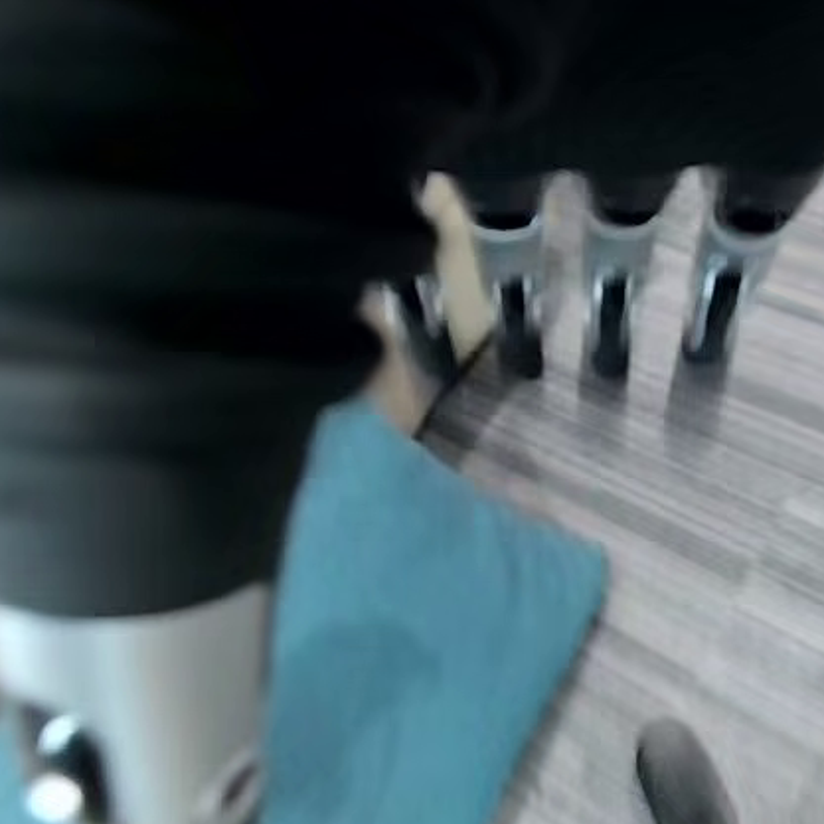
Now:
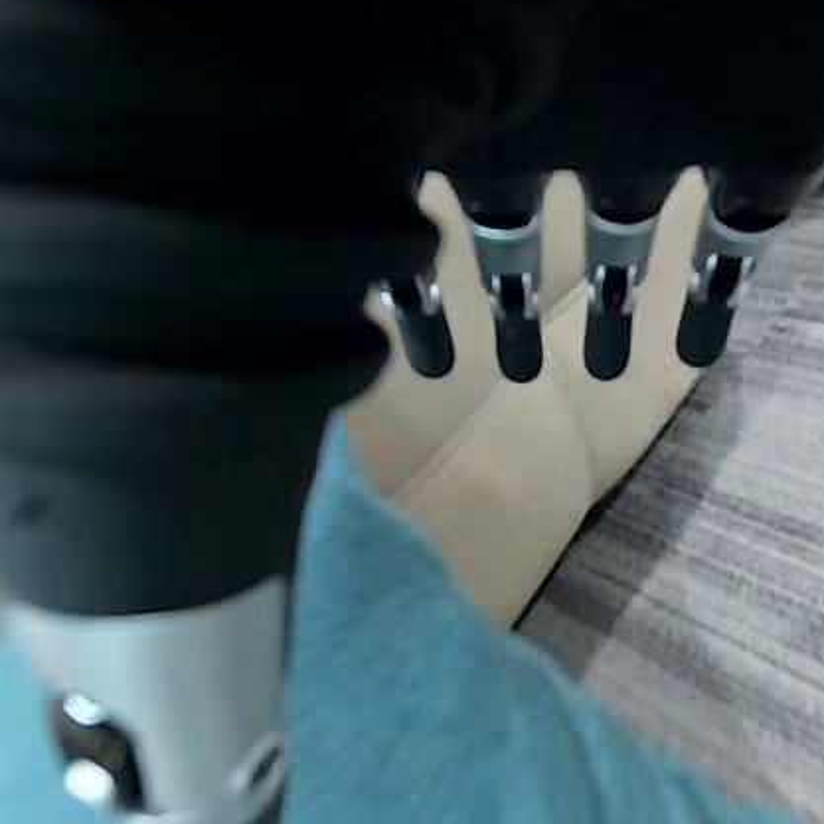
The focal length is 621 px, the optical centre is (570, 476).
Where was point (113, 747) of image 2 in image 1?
on the gripper
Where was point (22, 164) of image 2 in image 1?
on the gripper
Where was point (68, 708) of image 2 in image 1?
on the gripper
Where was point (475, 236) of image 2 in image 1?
on the gripper
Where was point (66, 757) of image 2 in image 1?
on the gripper
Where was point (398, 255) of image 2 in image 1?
on the gripper
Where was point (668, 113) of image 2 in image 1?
on the gripper
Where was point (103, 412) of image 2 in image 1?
on the gripper
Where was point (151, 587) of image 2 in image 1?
on the gripper
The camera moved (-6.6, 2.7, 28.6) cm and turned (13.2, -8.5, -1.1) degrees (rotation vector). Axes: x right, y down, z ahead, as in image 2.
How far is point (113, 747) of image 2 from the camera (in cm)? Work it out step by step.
In image 1: it moves with the camera, so can't triangulate
Depth ≈ 6.5 cm
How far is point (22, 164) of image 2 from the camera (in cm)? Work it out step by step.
In image 1: it moves with the camera, so can't triangulate
Depth ≈ 4.4 cm
